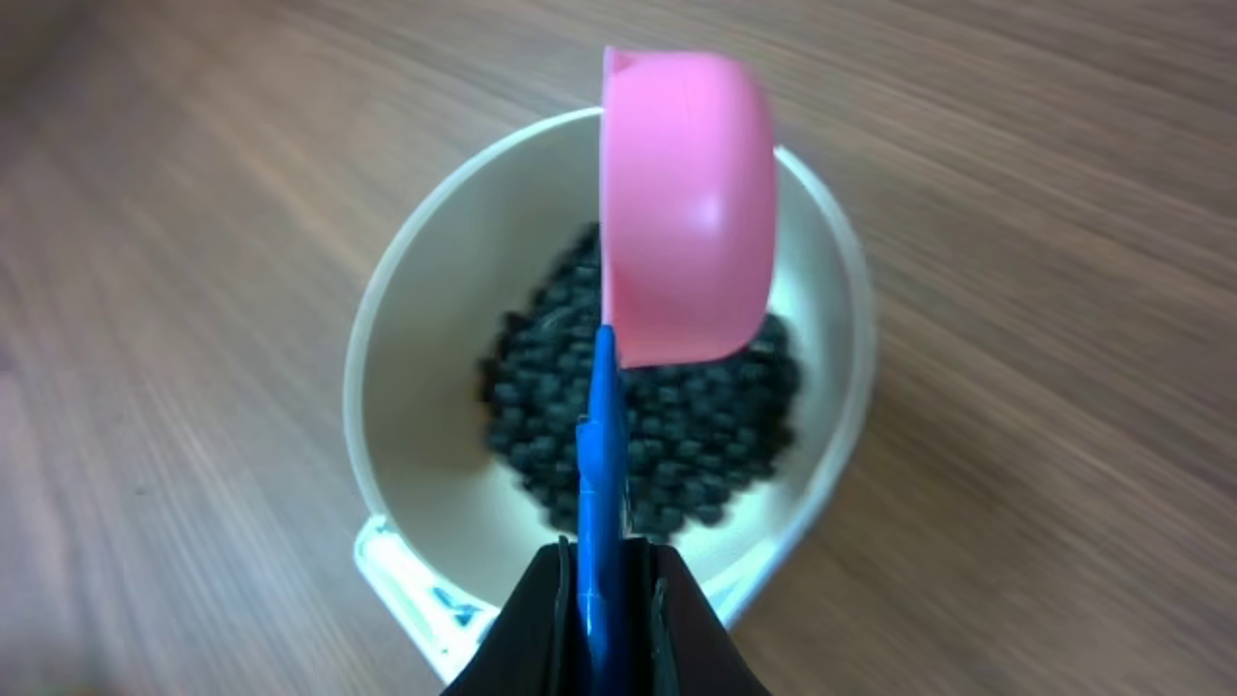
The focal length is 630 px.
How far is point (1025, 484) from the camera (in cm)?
22.7
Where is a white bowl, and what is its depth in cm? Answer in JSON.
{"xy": [466, 261], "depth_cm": 24.9}
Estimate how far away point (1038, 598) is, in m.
0.215
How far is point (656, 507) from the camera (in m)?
0.225
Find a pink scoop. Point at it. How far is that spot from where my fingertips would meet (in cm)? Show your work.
Where the fingertips would meet: at (610, 576), depth ~ 9.5 cm
Pink scoop: at (689, 171), depth ~ 11.9 cm
Ahead = object depth - fingertip depth = 11.9 - 9.5 = 2.4 cm
Right of the fingertips ~ 1.5 cm
Down from the fingertips ~ -6.8 cm
Straight-line distance = sqrt(ahead**2 + right**2 + down**2) = sqrt(2.4**2 + 1.5**2 + (-6.8)**2) = 7.4 cm
